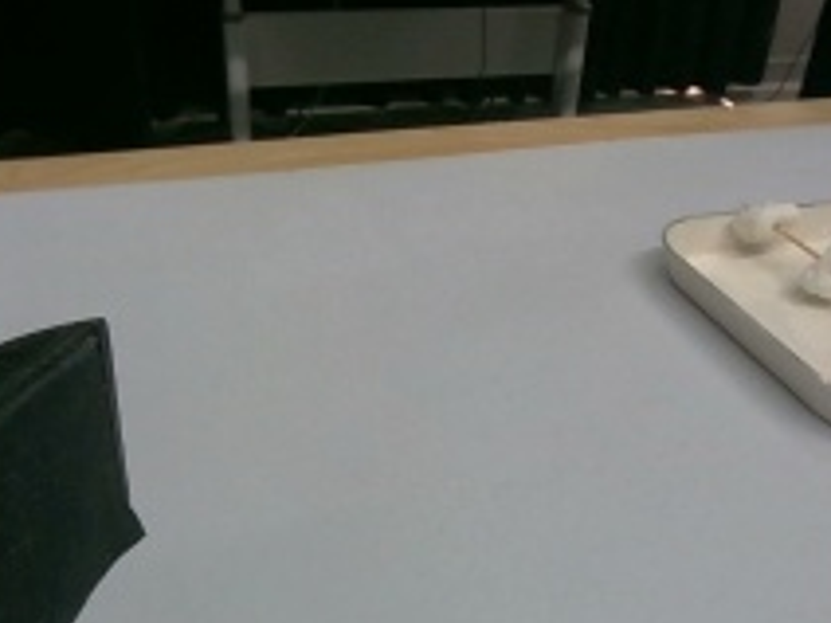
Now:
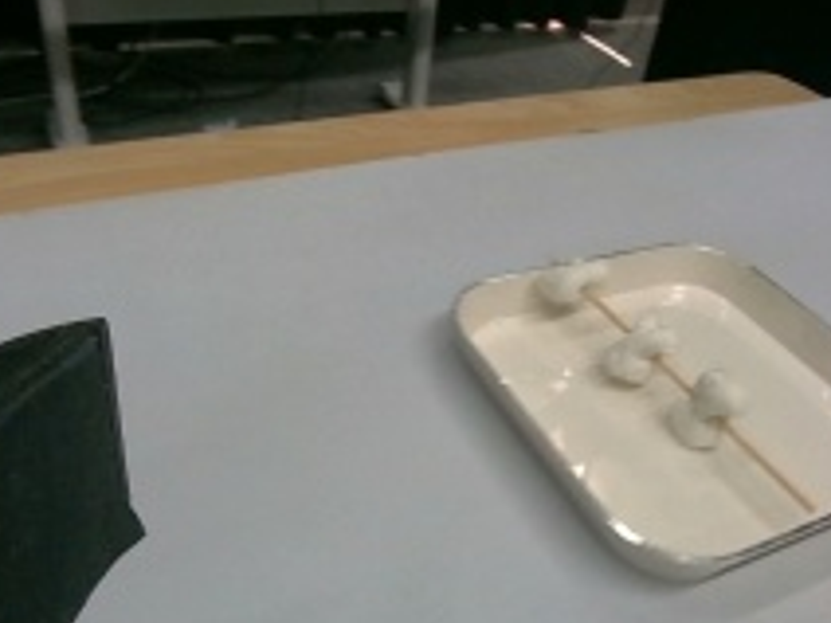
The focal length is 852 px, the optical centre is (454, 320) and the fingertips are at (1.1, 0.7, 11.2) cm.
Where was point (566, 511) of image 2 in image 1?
[776, 388]
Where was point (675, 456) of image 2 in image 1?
out of view
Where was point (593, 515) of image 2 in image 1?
[805, 380]
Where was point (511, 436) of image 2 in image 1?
[721, 336]
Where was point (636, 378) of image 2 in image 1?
out of view
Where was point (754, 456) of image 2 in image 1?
out of view
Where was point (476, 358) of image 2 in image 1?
[688, 274]
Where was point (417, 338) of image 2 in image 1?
[628, 267]
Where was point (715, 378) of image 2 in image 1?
out of view
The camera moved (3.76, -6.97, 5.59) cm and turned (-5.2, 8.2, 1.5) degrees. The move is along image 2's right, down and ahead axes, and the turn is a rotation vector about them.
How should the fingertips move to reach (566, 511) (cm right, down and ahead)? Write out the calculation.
Match in image 1: (776, 388)
Lens distortion: small
With the camera's turn undone = (776, 388) rotated by (5.2, -8.2, -1.5) degrees = (643, 303)
Shift in y = 303 - 511 = -208 px
Pixels from centre = 303 - 320 = -17 px
Depth = (focal length * move down - pixels from centre * move ahead) / shift = (852 * (-6.97) - (-17) * 5.59) / (-208) = (-5938.44 - (-95.03)) / (-208) = -5843.41 / (-208) = 28.1 cm
Right of the camera = (x - centre x) * depth / focal length = (566 - 454) * 28.1 / 852 = 3.7 cm
Down from the camera = (y - centre y) * depth / focal length = (511 - 320) * 28.1 / 852 = 6.3 cm
Offset = (right, down, depth) - fingertips = (3.7, 6.3, 28.1) - (1.1, 0.7, 11.2) = (2.6, 5.6, 16.9) cm
Is that point where the fingertips would close? no
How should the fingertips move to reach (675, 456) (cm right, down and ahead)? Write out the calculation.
Match in image 1: out of view, so can't triangulate
Estimated depth ~ 30.1 cm
Right of the camera = (x - centre x) * depth / focal length = (675 - 454) * 30.1 / 852 = 7.8 cm
Down from the camera = (y - centre y) * depth / focal length = (456 - 320) * 30.1 / 852 = 4.8 cm
Offset = (right, down, depth) - fingertips = (7.8, 4.8, 30.1) - (1.1, 0.7, 11.2) = (6.7, 4.1, 18.9) cm
Is that point where the fingertips would close? no
